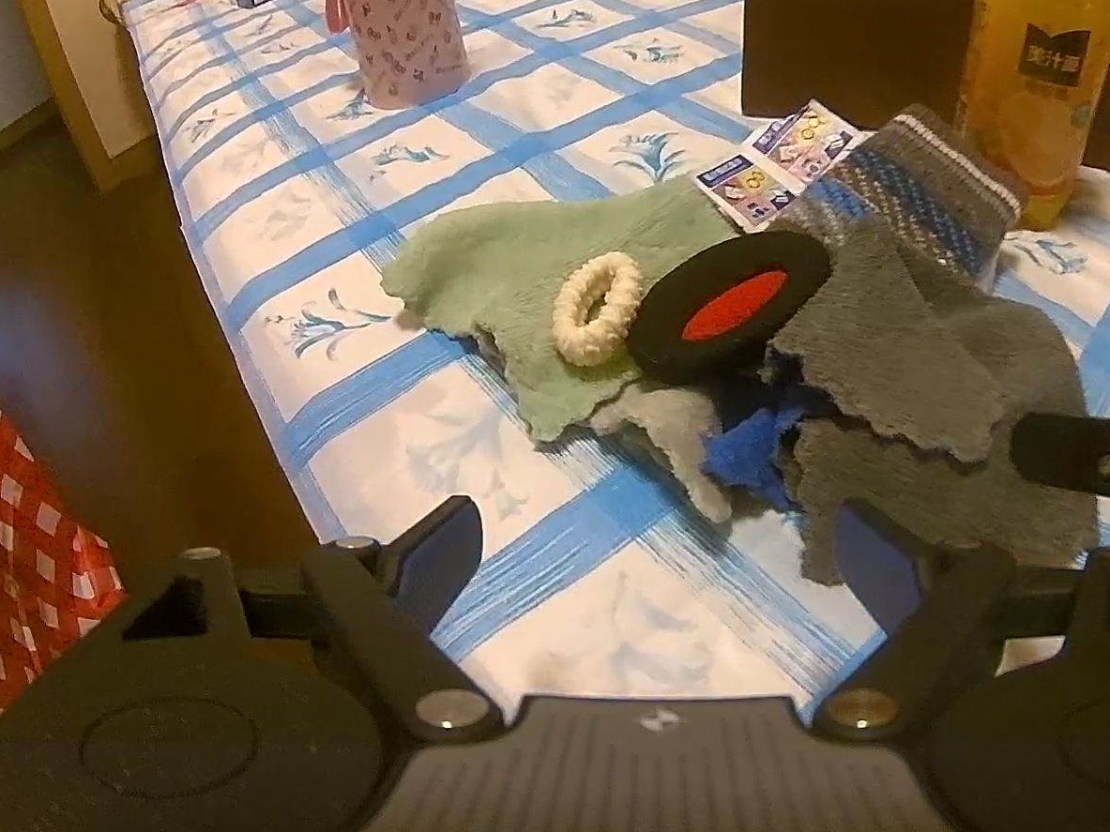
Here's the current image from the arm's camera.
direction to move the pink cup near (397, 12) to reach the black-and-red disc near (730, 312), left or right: right
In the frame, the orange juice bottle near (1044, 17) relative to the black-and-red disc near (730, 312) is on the right.
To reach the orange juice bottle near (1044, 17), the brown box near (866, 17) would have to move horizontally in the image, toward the right.
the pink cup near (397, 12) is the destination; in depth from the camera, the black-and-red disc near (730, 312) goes farther
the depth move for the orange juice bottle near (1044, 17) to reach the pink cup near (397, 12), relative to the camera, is farther
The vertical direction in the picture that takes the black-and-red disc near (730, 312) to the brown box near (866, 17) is up.
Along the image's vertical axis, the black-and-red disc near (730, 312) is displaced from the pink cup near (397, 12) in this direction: down.
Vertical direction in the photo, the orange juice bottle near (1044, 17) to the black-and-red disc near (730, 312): down.
